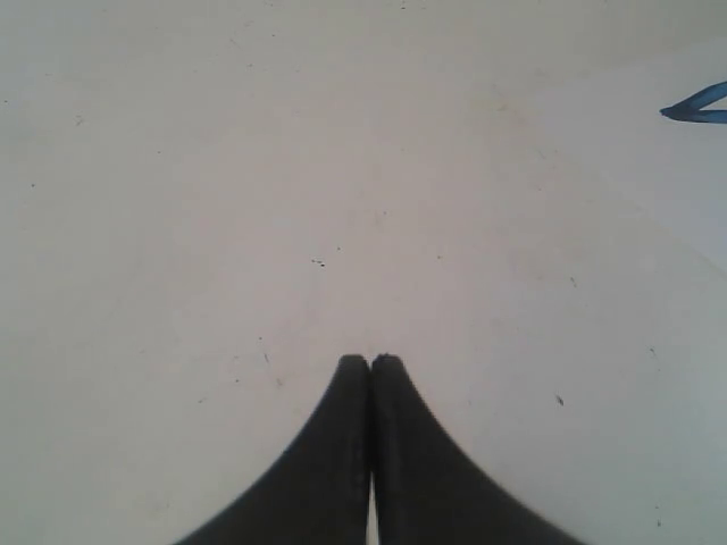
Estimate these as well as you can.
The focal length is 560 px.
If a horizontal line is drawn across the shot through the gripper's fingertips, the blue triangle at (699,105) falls above it.
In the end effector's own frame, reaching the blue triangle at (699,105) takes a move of 25.6 centimetres to the right, 2.2 centimetres up and 34.2 centimetres forward.
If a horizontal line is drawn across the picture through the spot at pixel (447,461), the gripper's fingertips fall above it.
